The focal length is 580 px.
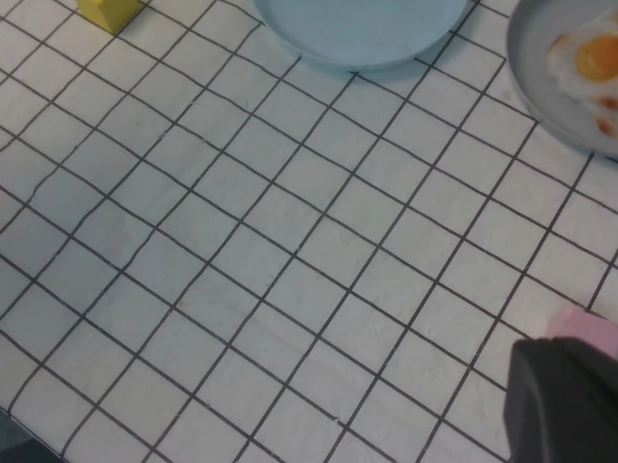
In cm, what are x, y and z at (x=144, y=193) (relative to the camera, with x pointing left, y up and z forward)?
(12.6, 2.9, 45.1)

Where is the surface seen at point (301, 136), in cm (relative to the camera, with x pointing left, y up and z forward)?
(0.6, 7.6, 46.6)

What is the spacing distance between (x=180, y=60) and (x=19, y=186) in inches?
6.46

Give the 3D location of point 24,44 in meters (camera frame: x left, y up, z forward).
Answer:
(0.244, 0.160, 0.509)

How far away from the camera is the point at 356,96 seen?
0.478 meters

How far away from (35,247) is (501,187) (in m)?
0.352

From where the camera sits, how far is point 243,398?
0.391 m

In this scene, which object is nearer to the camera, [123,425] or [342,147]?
[123,425]

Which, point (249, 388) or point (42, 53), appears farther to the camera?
point (42, 53)

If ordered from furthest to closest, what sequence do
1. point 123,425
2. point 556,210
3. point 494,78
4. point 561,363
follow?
point 494,78
point 556,210
point 123,425
point 561,363

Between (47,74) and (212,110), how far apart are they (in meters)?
0.145

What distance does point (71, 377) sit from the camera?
0.400 m

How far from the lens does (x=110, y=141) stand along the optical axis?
1.540ft

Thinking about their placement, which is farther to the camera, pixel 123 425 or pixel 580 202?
pixel 580 202

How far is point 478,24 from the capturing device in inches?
19.76

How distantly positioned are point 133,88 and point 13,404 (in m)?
0.258

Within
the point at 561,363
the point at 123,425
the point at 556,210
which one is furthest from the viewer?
the point at 556,210

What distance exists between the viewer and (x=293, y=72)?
0.489m

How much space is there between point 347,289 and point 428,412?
0.099 meters

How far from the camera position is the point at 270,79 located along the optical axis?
19.17 inches

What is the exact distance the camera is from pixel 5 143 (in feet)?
1.550

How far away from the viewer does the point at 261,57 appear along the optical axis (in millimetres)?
496

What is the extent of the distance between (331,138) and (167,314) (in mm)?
184
